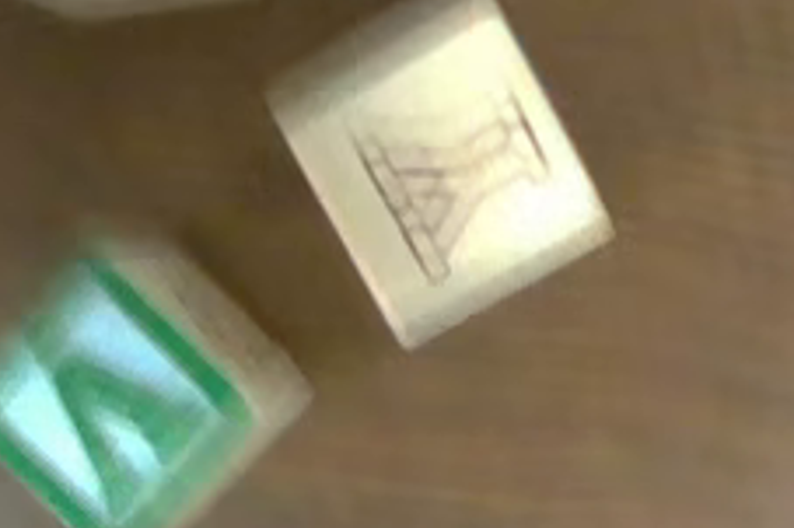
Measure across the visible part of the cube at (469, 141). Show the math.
True size ≈ 3.0 cm
Endpoints: (329, 218), (547, 100)
Size in pixels = √((547 - 329)² + (218 - 100)²) = 248 px
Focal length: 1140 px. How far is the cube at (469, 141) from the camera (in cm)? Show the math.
Distance = focal length × true size / size in pixels = 1140 × 3.0 / 248 = 13.8 cm
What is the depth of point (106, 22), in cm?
17.1
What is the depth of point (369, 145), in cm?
13.9
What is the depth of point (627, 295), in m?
0.17
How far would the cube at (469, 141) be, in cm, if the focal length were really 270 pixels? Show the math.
Distance = focal length × true size / size in pixels = 270 × 3.0 / 248 = 3.3 cm
